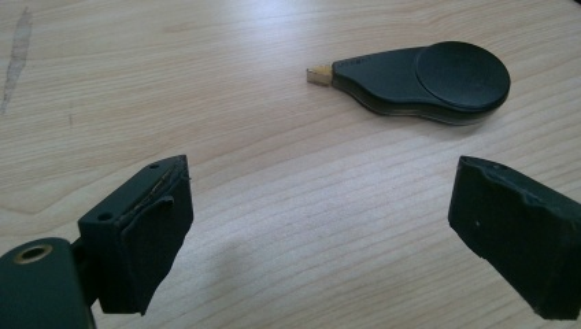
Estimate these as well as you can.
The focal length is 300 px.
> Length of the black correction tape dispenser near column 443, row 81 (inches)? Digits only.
3.5
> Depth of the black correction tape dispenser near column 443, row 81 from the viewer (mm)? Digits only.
151
